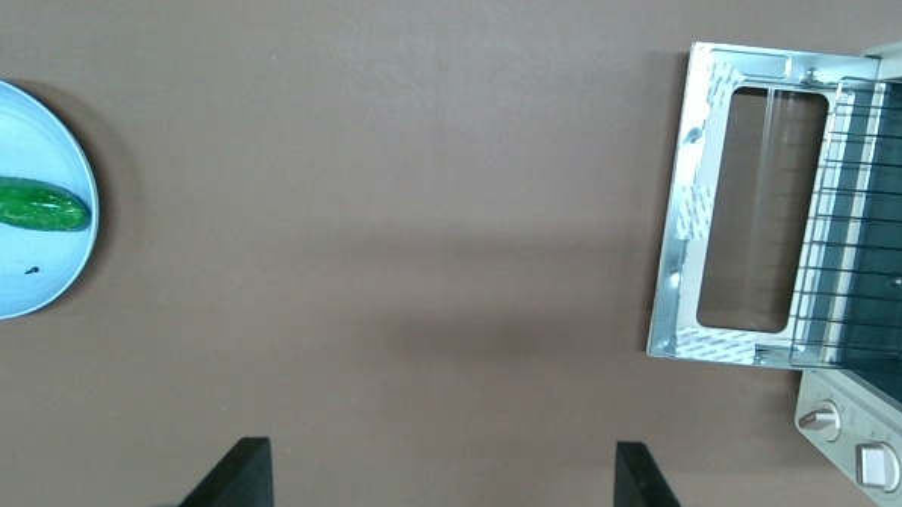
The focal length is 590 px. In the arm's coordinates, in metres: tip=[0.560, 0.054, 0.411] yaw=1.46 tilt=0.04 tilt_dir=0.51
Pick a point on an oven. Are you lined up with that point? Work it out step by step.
Oven: pixel (893, 423)
Going straight down, the gripper lands at: (473, 228)
Offset right in the image ≈ 0.322 m
Offset up in the image ≈ -0.138 m
Image right, in the arm's axes = (cos(yaw), sin(yaw)) = (cos(1.46), sin(1.46)) = (0.111, 0.994)
Image up, in the arm's axes = (-sin(yaw), cos(yaw)) = (-0.994, 0.111)
Move = offset right * image right + offset up * image up = 0.322 * (0.111, 0.994) + (-0.138) * (-0.994, 0.111) = (0.173, 0.305) m
Target = tip + move = (0.560, 0.054) + (0.173, 0.305) = (0.733, 0.359) m
Distance to move = sqrt(0.173^2 + 0.305^2) = 0.351 m
Lined up (within 0.02 m)? 0.351 >= 0.02, so no
